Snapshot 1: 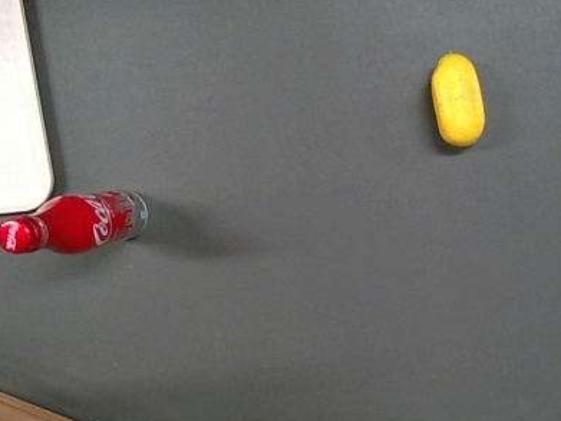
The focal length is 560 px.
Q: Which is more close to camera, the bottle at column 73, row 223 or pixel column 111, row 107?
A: The bottle at column 73, row 223
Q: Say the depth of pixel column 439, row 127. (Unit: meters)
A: 0.530 metres
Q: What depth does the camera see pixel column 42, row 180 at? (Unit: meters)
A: 0.621 metres
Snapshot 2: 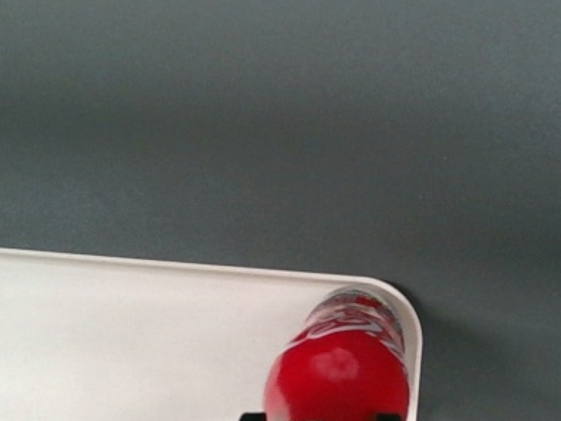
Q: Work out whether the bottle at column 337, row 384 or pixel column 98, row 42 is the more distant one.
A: Pixel column 98, row 42
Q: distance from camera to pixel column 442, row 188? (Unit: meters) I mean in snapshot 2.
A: 0.302 metres
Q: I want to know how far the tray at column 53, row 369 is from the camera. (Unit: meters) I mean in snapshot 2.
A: 0.350 metres
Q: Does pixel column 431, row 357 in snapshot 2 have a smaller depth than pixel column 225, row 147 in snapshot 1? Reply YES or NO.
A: YES
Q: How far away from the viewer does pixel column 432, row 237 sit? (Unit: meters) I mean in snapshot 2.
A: 0.302 metres
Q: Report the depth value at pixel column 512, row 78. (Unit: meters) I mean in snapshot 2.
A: 0.297 metres
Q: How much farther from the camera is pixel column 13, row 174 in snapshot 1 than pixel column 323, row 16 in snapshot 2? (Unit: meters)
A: 0.299 metres
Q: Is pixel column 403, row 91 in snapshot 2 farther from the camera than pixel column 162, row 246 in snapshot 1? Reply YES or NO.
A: NO
